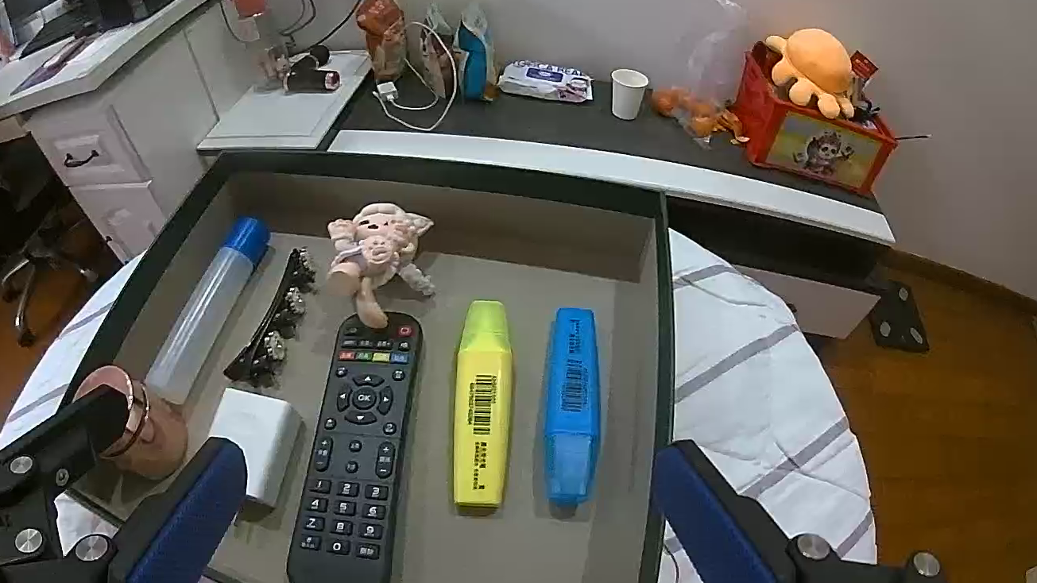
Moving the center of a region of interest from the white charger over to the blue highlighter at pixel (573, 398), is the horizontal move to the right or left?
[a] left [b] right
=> b
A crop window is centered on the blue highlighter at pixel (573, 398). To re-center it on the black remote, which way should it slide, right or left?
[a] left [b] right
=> a
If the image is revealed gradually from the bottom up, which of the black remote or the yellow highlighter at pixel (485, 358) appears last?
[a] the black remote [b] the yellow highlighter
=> b
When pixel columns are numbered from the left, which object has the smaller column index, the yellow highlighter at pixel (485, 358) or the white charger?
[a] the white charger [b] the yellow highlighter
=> a
